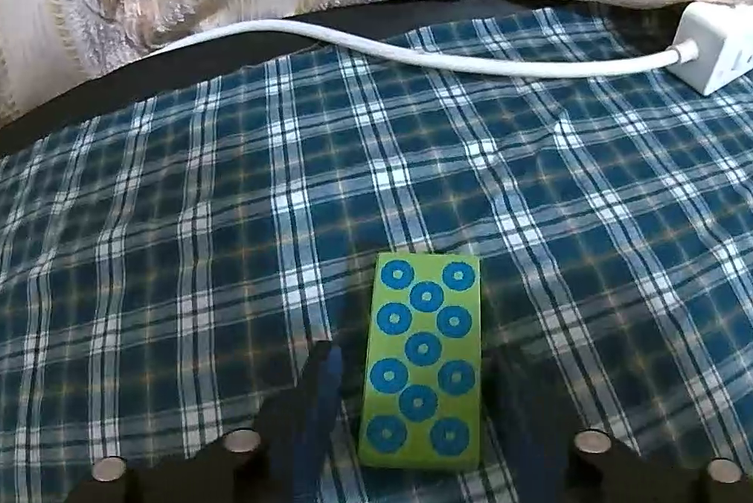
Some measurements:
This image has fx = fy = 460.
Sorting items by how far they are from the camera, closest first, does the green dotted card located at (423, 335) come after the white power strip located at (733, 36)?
no
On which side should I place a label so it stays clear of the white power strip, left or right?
left
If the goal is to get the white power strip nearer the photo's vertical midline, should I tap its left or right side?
right
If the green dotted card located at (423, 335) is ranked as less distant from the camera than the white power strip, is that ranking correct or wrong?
correct
